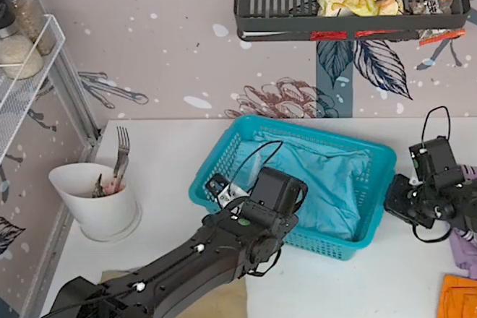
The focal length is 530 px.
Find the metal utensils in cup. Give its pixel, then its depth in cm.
(115, 183), 102.0 cm
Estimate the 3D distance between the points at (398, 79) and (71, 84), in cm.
73.1
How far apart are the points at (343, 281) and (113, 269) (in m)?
0.435
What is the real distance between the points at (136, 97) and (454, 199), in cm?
81.0
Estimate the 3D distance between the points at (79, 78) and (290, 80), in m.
0.469
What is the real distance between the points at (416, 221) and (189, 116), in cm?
61.9
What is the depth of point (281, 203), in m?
0.727
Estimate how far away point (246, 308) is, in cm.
94.6
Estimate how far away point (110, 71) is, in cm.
117.7
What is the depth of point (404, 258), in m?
0.999
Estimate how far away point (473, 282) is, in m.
0.953
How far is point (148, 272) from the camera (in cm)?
53.5
